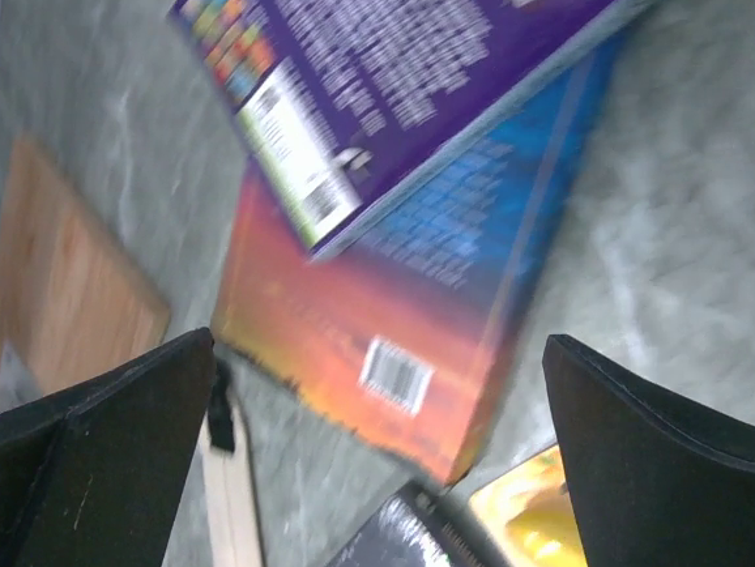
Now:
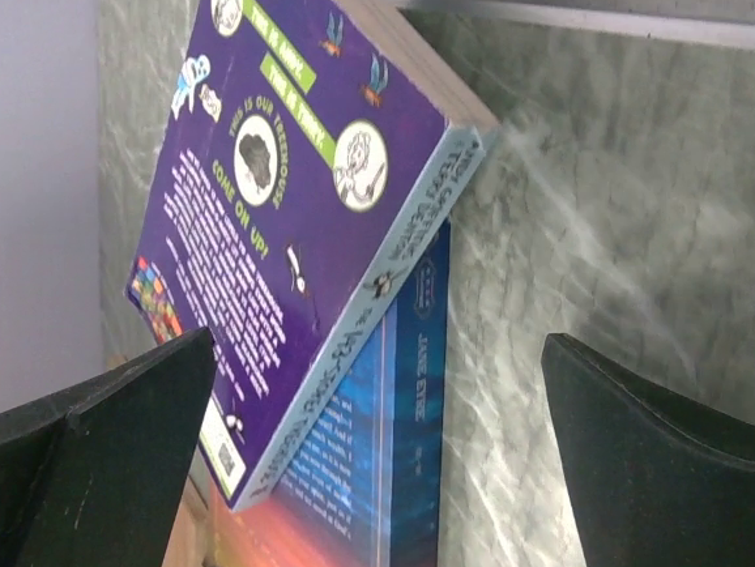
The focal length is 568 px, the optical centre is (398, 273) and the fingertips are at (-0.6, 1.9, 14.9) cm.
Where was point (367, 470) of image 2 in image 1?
[516, 212]
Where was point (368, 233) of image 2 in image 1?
out of view
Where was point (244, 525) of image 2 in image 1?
[283, 295]
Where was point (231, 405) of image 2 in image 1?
[353, 139]
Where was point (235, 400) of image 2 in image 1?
[361, 134]
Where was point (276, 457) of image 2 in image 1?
[394, 200]
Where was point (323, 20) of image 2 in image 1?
out of view
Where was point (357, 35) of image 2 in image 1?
out of view
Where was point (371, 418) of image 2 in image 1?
[538, 158]
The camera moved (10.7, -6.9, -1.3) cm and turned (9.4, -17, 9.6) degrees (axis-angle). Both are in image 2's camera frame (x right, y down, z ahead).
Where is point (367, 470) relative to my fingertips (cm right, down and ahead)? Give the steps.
Same point in image 1: (516, 212)
Lens distortion: small
Without the rotation = (516, 212) rotated by (-9.4, 17, -9.6) degrees = (702, 268)
Parallax in x = 702 - 367 = 335 px
Pixels from centre = 702 - 398 = 304 px
Depth = (focal length × move right - pixels from centre × move ahead) / parallax = (568 × 10.7 - 304 × (-1.3)) / 335 = (6077.6 - (-395.2)) / 335 = 6472.8 / 335 = 19.3 cm
Right of the camera = (x - centre x) × depth / focal length = (367 - 398) × 19.3 / 568 = -1.1 cm
Down from the camera = (y - centre y) × depth / focal length = (470 - 273) × 19.3 / 568 = 6.7 cm
Offset = (right, down, depth) - fingertips = (-1.1, 6.7, 19.3) - (-0.6, 1.9, 14.9) = (-0.5, 4.8, 4.4) cm
Is that point where the fingertips would close? no
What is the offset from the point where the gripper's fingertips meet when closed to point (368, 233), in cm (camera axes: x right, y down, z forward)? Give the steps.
Same point in image 1: out of view, so can't triangulate
Depth ≈ 15.2 cm
Right of the camera = (x - centre x) × depth / focal length = (368 - 398) × 15.2 / 568 = -0.8 cm
Down from the camera = (y - centre y) × depth / focal length = (233 - 273) × 15.2 / 568 = -1.1 cm
Offset = (right, down, depth) - fingertips = (-0.8, -1.1, 15.2) - (-0.6, 1.9, 14.9) = (-0.2, -3.0, 0.3) cm
Is that point where the fingertips would close? no
